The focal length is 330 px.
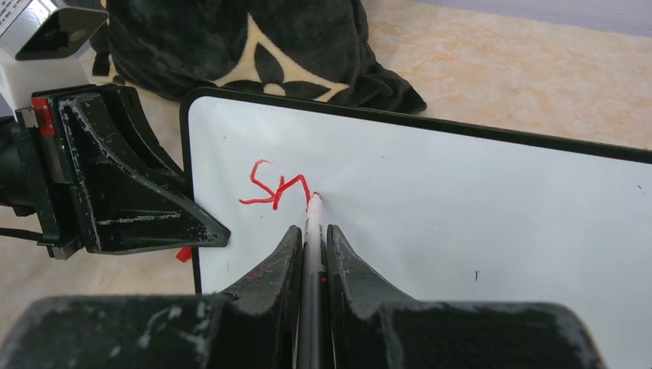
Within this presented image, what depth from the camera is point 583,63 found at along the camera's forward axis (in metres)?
0.443

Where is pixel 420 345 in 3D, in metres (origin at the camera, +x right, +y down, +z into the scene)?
(0.009, 0.015, 0.031)

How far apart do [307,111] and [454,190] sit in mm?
90

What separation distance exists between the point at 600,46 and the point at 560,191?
0.437 meters

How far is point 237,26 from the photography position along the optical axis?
0.343 m

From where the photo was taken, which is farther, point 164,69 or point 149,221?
point 164,69

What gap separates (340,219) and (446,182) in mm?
65

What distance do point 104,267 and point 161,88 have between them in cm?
23.0

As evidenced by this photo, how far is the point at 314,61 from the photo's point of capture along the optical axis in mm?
377

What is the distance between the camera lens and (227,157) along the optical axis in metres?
0.206

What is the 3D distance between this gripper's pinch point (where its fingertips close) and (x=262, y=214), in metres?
0.076

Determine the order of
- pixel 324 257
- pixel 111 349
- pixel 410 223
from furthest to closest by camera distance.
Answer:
pixel 410 223 > pixel 324 257 > pixel 111 349

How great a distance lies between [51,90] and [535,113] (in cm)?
47.1

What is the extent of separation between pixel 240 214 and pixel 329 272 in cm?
13.2

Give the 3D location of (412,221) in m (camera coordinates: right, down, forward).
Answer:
(0.050, 0.020, 0.191)

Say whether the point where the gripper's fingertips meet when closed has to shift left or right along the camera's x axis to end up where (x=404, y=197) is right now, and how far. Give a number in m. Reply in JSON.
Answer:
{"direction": "right", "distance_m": 0.048}

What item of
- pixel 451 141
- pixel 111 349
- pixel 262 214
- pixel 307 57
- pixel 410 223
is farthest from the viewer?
pixel 307 57

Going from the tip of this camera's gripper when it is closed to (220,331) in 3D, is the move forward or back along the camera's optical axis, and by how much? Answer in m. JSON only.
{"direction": "back", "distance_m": 0.113}

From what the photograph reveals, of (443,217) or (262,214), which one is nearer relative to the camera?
(443,217)

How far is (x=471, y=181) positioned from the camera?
0.175 m

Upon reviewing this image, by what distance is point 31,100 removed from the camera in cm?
18.2

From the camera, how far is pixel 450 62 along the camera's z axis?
0.465 meters

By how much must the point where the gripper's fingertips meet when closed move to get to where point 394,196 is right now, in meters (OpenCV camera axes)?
(0.042, -0.015, 0.039)

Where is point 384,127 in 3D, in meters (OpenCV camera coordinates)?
(0.030, -0.031, 0.175)

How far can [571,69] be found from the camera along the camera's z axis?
0.438 meters

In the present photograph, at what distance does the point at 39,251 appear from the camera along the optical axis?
0.368 metres

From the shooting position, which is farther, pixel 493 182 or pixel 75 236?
pixel 75 236
